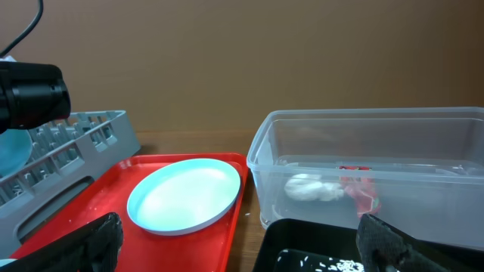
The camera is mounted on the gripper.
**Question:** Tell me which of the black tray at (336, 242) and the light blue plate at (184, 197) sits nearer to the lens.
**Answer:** The black tray.

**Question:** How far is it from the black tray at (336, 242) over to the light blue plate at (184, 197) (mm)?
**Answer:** 244 millimetres.

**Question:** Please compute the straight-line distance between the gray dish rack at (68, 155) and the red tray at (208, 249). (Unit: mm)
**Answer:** 325 millimetres.

